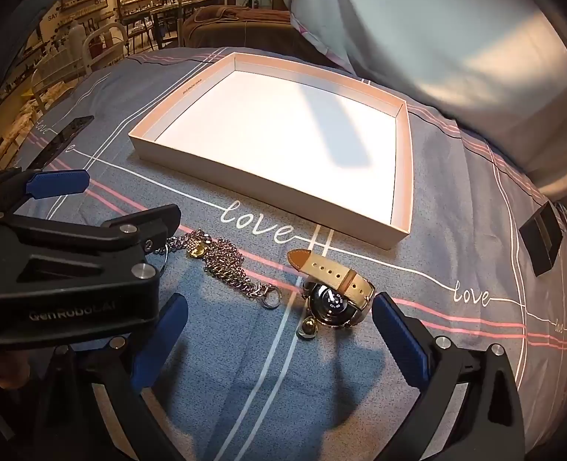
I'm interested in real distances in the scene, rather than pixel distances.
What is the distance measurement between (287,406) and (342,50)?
64.0 cm

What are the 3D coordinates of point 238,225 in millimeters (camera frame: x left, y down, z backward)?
(39, -4, -194)

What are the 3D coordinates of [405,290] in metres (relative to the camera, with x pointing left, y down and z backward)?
(-0.111, 0.054, -0.181)

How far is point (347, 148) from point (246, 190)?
0.443 feet

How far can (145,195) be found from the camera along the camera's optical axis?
0.196 meters

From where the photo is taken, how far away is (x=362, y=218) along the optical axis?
0.173m

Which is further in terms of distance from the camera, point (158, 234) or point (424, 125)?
point (424, 125)

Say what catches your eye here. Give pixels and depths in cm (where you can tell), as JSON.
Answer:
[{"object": "small gold ball earring", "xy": [307, 328], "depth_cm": 15.5}, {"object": "silver chain", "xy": [226, 264]}, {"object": "beige strap", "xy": [334, 285], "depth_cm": 12.9}]

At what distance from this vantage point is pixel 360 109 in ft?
0.975

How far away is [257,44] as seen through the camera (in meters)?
0.812

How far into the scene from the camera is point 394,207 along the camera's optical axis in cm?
21.7

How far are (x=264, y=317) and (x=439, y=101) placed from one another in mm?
476

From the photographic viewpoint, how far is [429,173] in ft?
0.822

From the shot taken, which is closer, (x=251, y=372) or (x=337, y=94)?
(x=251, y=372)

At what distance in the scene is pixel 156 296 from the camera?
0.202 ft

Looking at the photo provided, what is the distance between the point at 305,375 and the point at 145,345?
120mm

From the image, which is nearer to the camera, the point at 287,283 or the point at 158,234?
the point at 158,234

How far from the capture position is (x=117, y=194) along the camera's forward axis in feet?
0.635
